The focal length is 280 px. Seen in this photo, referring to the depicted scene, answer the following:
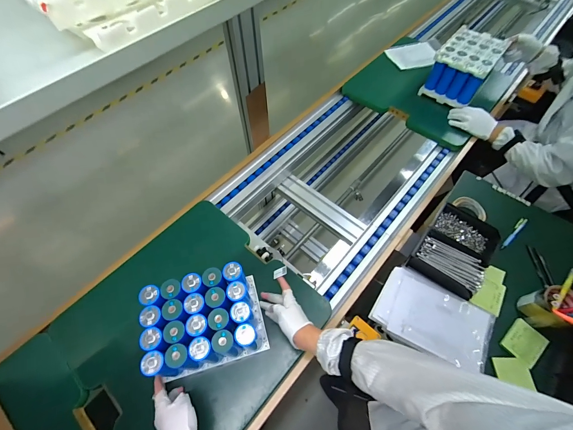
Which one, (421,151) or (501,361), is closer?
(501,361)

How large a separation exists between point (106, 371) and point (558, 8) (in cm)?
287.9

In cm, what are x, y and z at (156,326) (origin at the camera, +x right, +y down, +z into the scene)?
(-24.9, 21.3, 53.9)

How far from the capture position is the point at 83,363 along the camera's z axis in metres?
0.65

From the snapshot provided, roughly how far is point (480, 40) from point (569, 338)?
1017 mm

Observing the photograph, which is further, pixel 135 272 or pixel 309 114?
pixel 309 114

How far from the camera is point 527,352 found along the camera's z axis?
0.66 meters

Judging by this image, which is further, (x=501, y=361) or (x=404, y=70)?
(x=404, y=70)

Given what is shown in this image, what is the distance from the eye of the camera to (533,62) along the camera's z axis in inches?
43.78

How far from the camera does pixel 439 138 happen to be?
40.34 inches

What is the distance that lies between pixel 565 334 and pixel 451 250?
0.27 metres

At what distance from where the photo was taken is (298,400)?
4.187 ft

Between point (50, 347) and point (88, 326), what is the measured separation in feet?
0.29

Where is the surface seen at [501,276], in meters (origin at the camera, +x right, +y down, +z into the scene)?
(0.577, 0.166, 0.756)

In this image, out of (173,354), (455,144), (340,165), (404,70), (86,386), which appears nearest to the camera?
(173,354)

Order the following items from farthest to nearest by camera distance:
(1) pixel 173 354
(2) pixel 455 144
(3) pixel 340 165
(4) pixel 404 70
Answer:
(3) pixel 340 165 > (4) pixel 404 70 > (2) pixel 455 144 > (1) pixel 173 354

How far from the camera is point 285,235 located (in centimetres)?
137.9

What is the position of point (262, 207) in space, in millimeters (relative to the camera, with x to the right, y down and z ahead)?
(-110, -35, 1302)

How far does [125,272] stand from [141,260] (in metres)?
0.05

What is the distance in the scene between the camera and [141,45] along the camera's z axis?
226.7cm

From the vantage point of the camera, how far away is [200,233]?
81.3 cm

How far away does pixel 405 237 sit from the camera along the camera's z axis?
0.80 meters

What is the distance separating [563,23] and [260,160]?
1904 millimetres
